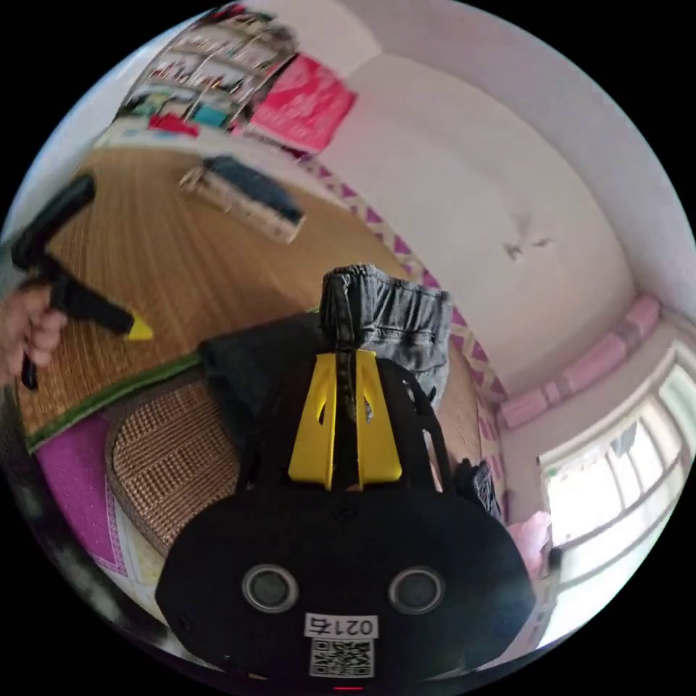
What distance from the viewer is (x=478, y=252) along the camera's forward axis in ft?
4.627

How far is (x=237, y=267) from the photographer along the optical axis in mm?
433

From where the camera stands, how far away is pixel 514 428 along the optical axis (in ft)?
4.514

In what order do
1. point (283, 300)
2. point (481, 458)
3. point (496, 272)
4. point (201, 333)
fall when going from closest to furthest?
point (201, 333), point (283, 300), point (481, 458), point (496, 272)

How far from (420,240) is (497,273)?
0.728 meters

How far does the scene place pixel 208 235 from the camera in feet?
1.328

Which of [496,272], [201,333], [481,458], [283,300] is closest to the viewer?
[201,333]

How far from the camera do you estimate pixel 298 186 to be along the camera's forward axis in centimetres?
114.9

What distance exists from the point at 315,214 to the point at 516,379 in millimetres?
2142

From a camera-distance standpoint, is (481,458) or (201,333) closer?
(201,333)

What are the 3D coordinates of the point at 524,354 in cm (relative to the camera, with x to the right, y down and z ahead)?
(157.5, 0.1, 149.3)

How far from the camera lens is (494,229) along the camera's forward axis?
126.6 centimetres

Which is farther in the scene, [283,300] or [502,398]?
[502,398]

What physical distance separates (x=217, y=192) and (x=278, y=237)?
0.251 meters

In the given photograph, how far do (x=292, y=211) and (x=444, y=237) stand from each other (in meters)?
1.423

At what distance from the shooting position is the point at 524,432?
51.01 inches

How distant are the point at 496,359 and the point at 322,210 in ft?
6.176

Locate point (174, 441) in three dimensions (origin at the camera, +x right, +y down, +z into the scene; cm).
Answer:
(-23.0, 11.2, 19.5)

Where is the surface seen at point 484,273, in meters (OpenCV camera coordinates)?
(1.116, -0.679, 1.449)

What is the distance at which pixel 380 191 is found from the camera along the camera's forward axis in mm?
1567

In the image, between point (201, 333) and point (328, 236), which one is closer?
point (201, 333)

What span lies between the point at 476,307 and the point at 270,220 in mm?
1698

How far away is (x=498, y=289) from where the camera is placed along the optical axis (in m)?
1.437
